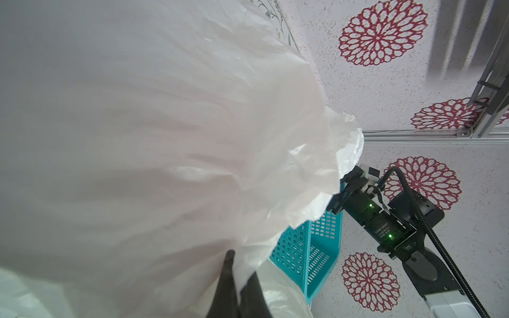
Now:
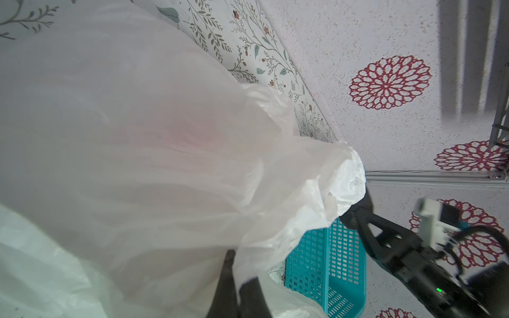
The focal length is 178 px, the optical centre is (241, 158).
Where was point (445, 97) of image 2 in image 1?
[435, 51]
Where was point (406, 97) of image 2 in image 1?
[396, 51]
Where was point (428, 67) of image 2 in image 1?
[425, 15]
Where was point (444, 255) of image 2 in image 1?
moved
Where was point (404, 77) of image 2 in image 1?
[398, 27]
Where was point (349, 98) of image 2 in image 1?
[337, 52]
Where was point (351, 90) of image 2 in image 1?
[341, 42]
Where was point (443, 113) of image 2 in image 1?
[429, 69]
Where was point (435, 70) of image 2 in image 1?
[433, 18]
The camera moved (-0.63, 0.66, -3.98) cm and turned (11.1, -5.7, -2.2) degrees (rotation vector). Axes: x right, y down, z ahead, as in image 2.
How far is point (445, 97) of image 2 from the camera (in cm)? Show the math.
In image 1: (435, 51)
Lens distortion: small, but non-square pixels can throw off triangulation
Estimated depth ~ 44.9 cm
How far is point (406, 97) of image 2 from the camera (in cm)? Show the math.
In image 1: (396, 51)
Lens distortion: small, but non-square pixels can throw off triangulation
Estimated depth ~ 48.7 cm
